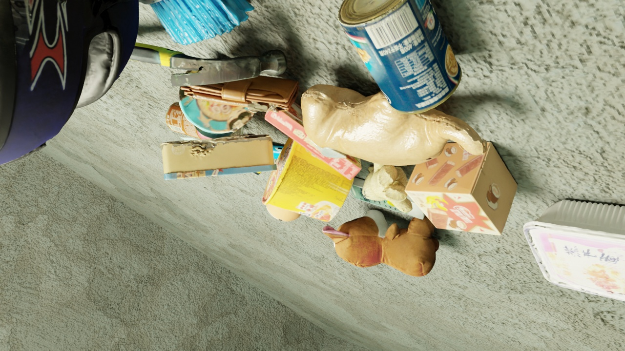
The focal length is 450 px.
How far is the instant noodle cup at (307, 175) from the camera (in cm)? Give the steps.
Opposite edges: (271, 172), (339, 210)
Physical size across the line of sight ~ 12.5 cm
Apparent size = sqrt((339 - 271)**2 + (210 - 172)**2) = 78 px
Depth = focal length * physical size / apparent size = 450 * 12.5 / 78 = 72.1 cm
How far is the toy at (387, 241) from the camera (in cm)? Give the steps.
Opposite edges: (322, 229), (438, 248)
Physical size across the line of sight ~ 21.8 cm
Apparent size = sqrt((438 - 322)**2 + (248 - 229)**2) = 118 px
Depth = focal length * physical size / apparent size = 450 * 21.8 / 118 = 83.1 cm
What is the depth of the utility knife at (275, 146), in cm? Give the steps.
Opposite edges: (182, 137), (277, 158)
Physical size across the line of sight ~ 18.4 cm
Apparent size = sqrt((277 - 182)**2 + (158 - 137)**2) = 97 px
Depth = focal length * physical size / apparent size = 450 * 18.4 / 97 = 85.4 cm
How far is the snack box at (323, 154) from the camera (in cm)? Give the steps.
Opposite edges: (268, 109), (356, 174)
Physical size across the line of sight ~ 15.8 cm
Apparent size = sqrt((356 - 268)**2 + (174 - 109)**2) = 109 px
Depth = focal length * physical size / apparent size = 450 * 15.8 / 109 = 65.2 cm
